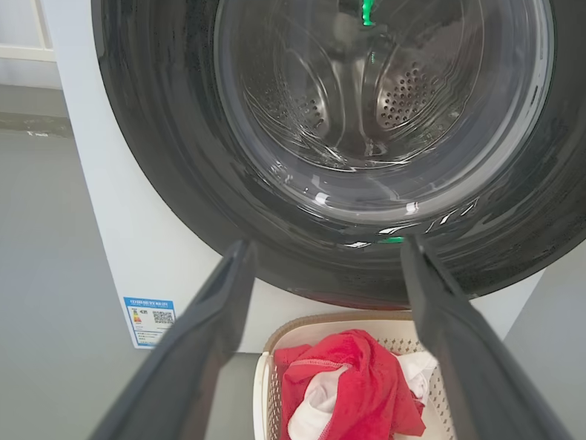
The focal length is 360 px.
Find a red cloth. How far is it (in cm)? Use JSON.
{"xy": [374, 409], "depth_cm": 38.3}
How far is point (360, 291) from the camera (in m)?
0.405
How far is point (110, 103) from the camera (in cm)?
31.7
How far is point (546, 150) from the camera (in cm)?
33.8
